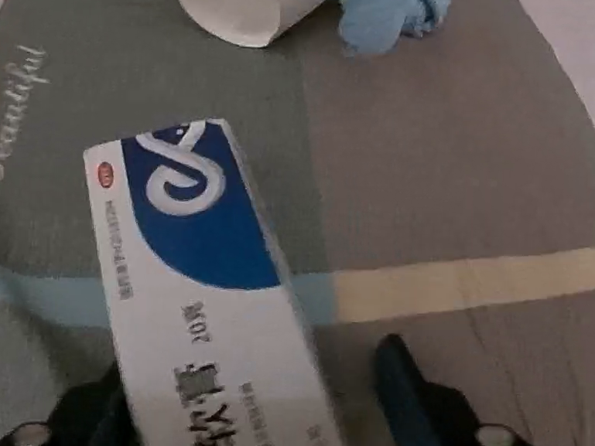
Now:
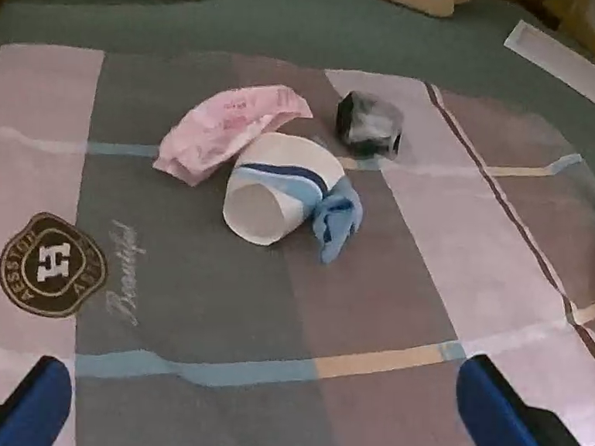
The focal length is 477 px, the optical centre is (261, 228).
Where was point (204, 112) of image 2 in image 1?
out of view
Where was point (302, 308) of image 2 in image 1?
[323, 159]
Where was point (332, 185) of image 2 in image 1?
out of view
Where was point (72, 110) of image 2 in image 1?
out of view
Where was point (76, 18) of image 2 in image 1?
out of view
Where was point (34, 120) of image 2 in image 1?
out of view
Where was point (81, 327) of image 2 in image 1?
out of view
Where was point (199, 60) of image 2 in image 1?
out of view
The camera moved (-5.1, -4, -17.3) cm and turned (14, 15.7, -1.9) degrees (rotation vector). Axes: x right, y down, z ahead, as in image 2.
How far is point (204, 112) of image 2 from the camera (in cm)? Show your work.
In image 1: out of view, so can't triangulate
Depth ≈ 37.6 cm
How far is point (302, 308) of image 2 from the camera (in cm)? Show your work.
In image 1: (323, 159)
Lens distortion: small
Corrected for the turn = (323, 159) rotated by (-14, -15.7, 1.9) degrees = (191, 277)
Parallax in x = 191 − 302 = -111 px
Pixels from centre = 191 − 261 = -70 px
Depth = (focal length × move right − pixels from centre × move ahead) / parallax = (477 × (-5.1) − (-70) × (-17.3)) / (-111) = (-2432.7 − 1211) / (-111) = -3643.7 / (-111) = 32.8 cm
